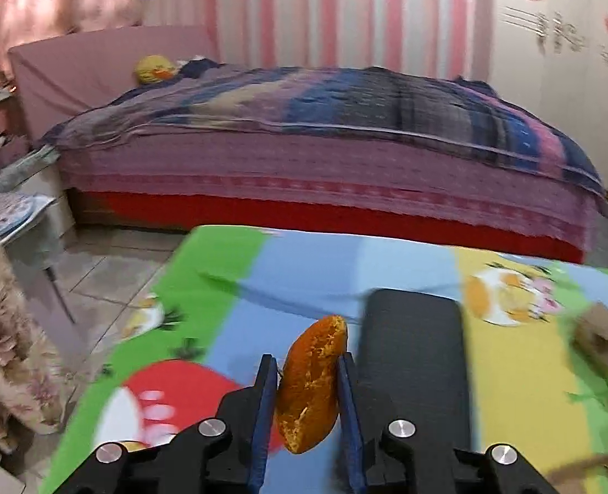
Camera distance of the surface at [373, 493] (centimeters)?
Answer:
around 5.7 cm
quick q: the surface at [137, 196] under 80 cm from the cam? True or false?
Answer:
false
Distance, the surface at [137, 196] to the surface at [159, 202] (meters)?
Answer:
around 0.107 m
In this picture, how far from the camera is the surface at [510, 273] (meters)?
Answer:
around 0.281 m
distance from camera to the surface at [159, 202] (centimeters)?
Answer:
around 116.5 cm
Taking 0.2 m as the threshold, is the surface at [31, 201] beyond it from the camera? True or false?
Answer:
true
